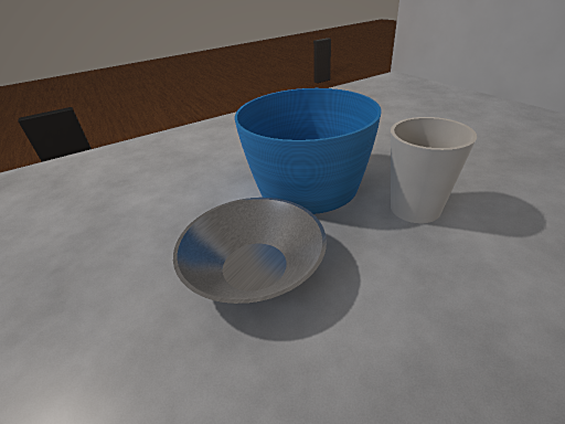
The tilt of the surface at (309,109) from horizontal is 82°.
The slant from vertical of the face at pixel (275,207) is 43°.
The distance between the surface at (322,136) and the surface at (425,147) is 16.5 centimetres.
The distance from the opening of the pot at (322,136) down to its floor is 8.6 centimetres.
